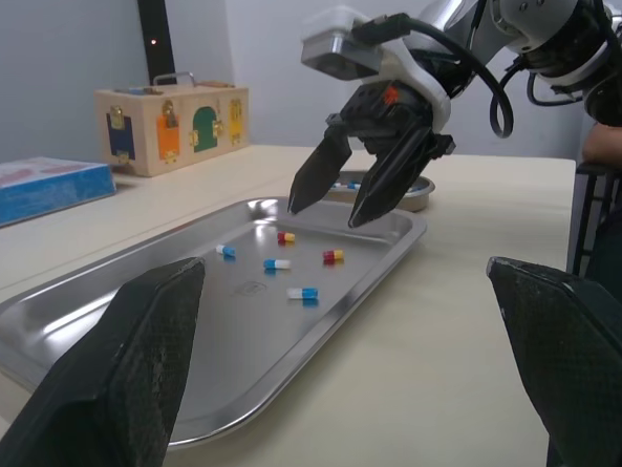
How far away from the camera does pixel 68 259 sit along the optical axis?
0.394 meters

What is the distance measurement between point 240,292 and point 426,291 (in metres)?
0.134

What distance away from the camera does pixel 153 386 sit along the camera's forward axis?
0.069 metres

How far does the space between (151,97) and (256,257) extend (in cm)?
44.1

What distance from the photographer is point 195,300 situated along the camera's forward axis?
95 mm

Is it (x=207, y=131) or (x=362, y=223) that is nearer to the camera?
(x=362, y=223)

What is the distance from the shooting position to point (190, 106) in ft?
2.433

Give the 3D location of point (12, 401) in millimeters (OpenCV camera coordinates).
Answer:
(-153, 86, 214)

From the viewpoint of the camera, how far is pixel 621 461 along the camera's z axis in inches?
2.39

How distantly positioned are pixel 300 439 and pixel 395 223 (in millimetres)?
239

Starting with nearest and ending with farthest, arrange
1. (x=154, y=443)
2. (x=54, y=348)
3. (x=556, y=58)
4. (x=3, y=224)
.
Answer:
(x=154, y=443)
(x=54, y=348)
(x=556, y=58)
(x=3, y=224)

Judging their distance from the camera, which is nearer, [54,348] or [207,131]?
[54,348]

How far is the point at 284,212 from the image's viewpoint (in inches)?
17.66

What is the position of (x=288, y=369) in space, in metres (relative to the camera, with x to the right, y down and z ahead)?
(-0.010, 0.064, 0.195)

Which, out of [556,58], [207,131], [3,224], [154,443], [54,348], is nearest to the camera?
[154,443]

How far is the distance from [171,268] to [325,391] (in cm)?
14.3

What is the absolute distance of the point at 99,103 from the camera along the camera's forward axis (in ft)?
2.275

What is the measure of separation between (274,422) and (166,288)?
13.6 centimetres

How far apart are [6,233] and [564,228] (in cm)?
59.5

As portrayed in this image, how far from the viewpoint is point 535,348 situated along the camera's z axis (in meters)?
0.081

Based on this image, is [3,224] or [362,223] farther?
[3,224]

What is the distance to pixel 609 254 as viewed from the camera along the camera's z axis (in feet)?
2.948

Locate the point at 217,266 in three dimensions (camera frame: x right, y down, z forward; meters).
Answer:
(-0.079, 0.028, 0.358)
